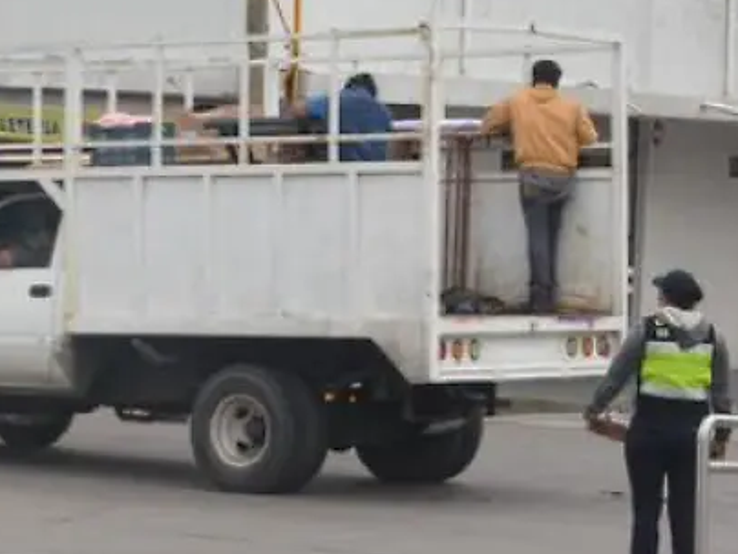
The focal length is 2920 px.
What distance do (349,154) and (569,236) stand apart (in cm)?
154

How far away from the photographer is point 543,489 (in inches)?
823

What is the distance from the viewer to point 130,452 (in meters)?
22.3

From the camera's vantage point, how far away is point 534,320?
61.4 feet

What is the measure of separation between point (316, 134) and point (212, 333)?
1471mm

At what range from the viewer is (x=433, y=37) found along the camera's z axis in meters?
18.0

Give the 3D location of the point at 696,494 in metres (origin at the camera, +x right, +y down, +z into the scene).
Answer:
(1.46, 0.96, 13.06)

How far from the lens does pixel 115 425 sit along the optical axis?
2537cm

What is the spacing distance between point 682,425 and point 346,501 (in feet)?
16.8

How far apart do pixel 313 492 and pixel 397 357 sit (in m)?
1.71

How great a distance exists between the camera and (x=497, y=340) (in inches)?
732

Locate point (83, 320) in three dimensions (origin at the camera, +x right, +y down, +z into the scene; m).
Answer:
(-1.93, 0.30, 19.64)

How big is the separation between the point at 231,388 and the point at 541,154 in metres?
2.53

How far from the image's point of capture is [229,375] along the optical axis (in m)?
19.0

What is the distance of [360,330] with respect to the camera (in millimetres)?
18353

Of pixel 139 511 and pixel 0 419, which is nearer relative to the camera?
pixel 139 511

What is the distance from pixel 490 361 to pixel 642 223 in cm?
1882

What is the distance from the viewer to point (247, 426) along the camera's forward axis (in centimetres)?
1918

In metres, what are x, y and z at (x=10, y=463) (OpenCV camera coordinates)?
(-2.60, 1.35, 21.13)
